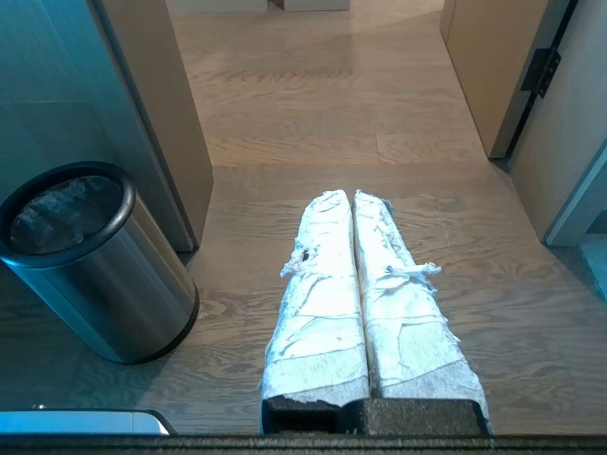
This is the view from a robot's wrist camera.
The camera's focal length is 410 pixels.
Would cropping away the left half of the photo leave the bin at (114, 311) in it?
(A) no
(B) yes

A

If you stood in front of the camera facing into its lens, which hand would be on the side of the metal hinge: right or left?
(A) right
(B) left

B

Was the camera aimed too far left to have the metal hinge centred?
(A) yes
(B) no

A

